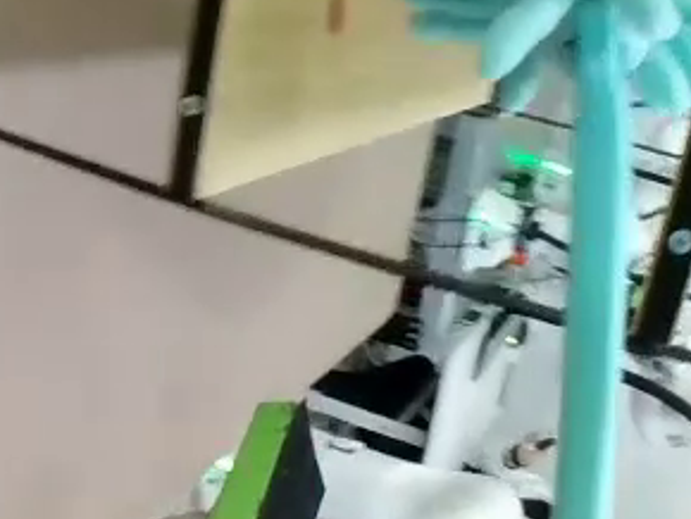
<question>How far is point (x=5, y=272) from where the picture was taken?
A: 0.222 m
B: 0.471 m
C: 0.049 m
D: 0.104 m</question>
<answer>B</answer>
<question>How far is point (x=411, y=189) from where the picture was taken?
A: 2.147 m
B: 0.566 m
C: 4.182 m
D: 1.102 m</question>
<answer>D</answer>
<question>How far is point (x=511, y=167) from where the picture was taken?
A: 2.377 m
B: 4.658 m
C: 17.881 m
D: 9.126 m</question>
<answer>A</answer>
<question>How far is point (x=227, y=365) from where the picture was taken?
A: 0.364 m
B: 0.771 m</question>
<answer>B</answer>
